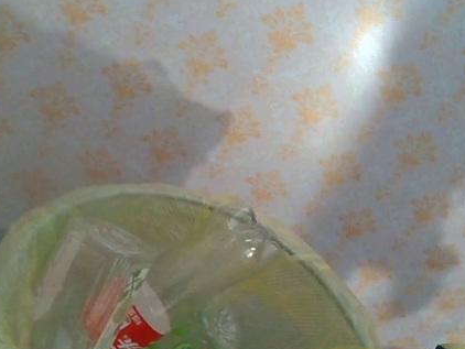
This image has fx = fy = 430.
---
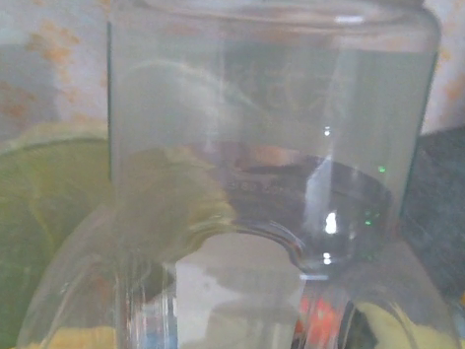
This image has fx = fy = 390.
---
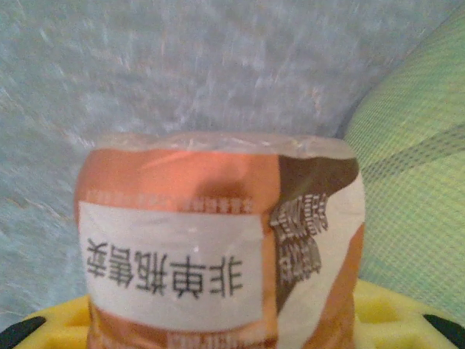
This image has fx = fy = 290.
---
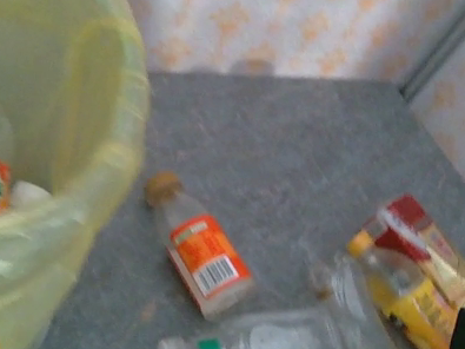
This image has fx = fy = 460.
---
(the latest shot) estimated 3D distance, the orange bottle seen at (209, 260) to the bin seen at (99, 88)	0.23 meters.
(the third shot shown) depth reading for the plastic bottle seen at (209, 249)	0.06 meters.
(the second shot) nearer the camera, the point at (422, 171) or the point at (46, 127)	The point at (46, 127).
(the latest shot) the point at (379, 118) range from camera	0.78 meters.
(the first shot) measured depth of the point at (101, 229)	0.31 meters.
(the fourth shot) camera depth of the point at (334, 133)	0.71 meters.
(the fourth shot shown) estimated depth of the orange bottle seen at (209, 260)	0.43 meters.
